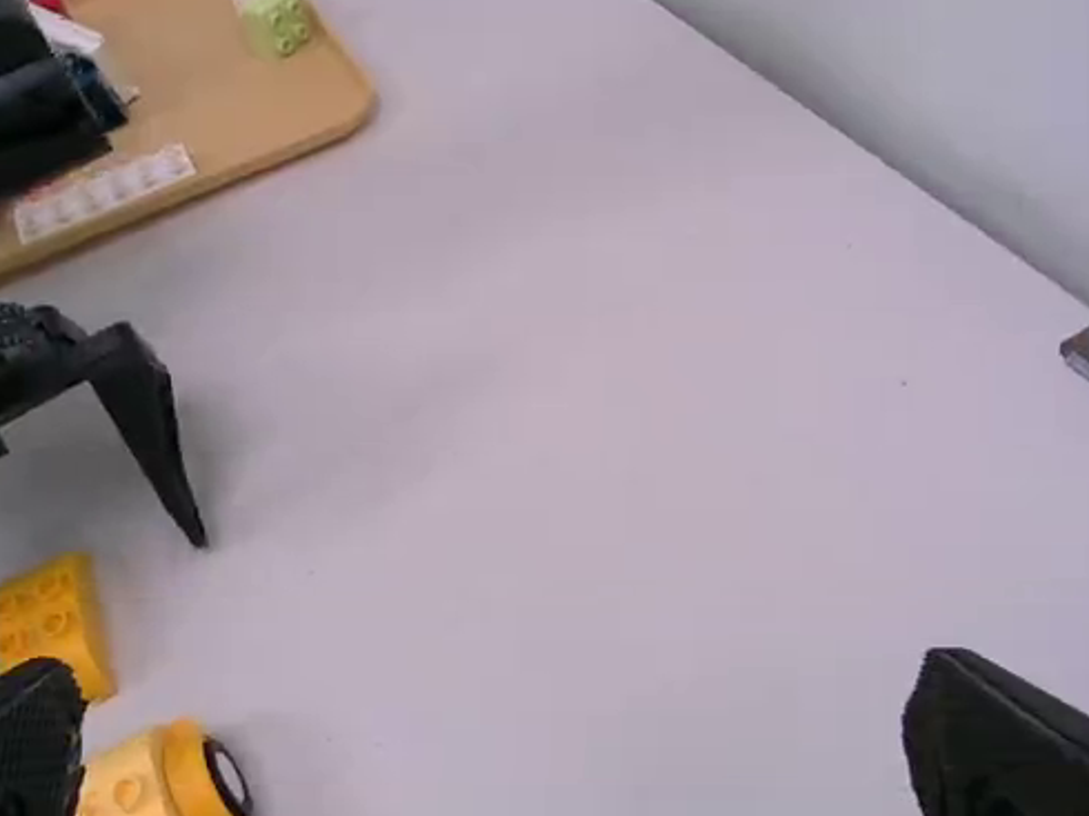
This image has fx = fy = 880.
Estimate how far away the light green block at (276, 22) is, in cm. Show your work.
True span ≈ 4.0 cm
Endpoints: (248, 37), (305, 8)
Span in the image = √((305 - 248)² + (37 - 8)²) = 64 px
Distance from the camera = focal length × true span / span in the image = 880 × 4.0 / 64 = 55.0 cm
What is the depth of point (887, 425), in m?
0.34
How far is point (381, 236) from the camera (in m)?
0.44
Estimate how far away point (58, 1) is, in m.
0.58
